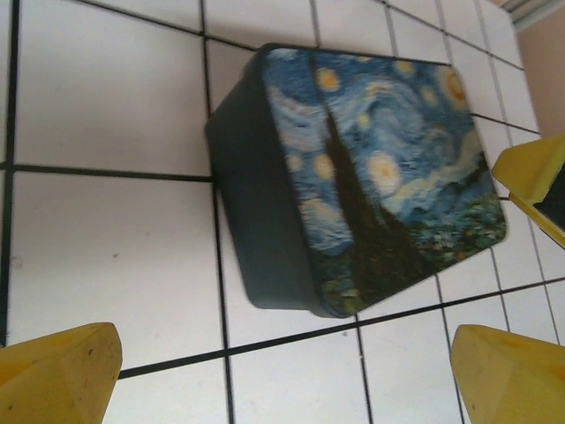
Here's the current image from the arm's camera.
Tell me: the point at <438, 185> or the point at <394, 49>, which is nearer the camera? Format: JSON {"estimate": "point at <438, 185>"}
Tell me: the point at <394, 118> or the point at <442, 335>, which is nearer the camera? Format: JSON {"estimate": "point at <394, 118>"}
Tell me: the point at <34, 362> or the point at <92, 302>, which is nearer the camera? Format: JSON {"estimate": "point at <34, 362>"}
The point at <476, 355> — depth? Answer in centimeters. Roughly is fine. Format: JSON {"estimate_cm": 8}
Can you measure the point at <476, 355> to the point at <438, 185>? Answer in centimeters. Roughly is fine. Format: JSON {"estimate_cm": 14}
What's the 3D distance the point at <442, 335> to the point at <394, 118>? Answer in centimeters. Roughly is fine. Format: JSON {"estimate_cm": 20}
Could you work out the distance between the point at <394, 49> and the point at <34, 362>? Answer in centimeters. Roughly is fine. Format: JSON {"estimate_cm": 37}
